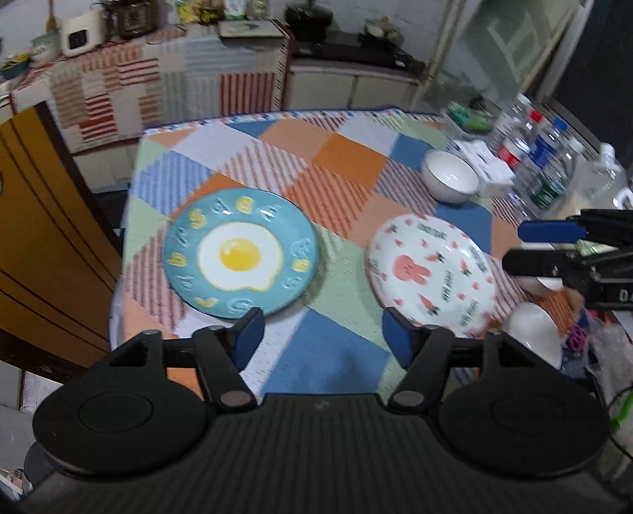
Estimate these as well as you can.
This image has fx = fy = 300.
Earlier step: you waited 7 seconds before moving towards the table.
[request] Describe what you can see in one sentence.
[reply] A kitchen table with a colourful patchwork cloth holds two decorated plates, some white bowls and several plastic bottles, with black gripper parts in the foreground and a counter and stove behind.
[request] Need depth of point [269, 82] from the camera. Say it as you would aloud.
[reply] One hundred fifteen centimetres.
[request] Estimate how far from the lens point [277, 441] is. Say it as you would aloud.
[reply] Five centimetres.
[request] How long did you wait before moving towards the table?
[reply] 7 seconds
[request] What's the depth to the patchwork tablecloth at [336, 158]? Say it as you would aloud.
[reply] Fifty-three centimetres.
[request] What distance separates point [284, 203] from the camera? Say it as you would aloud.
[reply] Forty centimetres.
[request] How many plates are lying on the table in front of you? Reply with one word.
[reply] Two
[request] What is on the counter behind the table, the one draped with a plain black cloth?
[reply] The cloth is patterned patchwork, not plain black.
